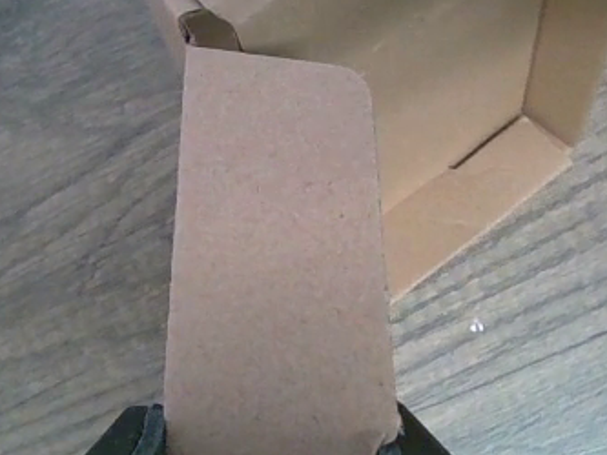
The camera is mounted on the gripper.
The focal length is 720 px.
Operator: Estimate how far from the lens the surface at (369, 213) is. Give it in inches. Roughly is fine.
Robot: about 4 inches
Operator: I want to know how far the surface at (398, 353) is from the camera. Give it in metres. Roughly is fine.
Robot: about 0.30 metres
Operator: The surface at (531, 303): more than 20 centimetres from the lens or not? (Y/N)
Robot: Y
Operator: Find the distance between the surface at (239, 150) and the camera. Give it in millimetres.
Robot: about 98 millimetres
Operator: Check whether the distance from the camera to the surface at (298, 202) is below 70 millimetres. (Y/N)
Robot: N
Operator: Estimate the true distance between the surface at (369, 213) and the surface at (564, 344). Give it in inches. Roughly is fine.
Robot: about 9 inches
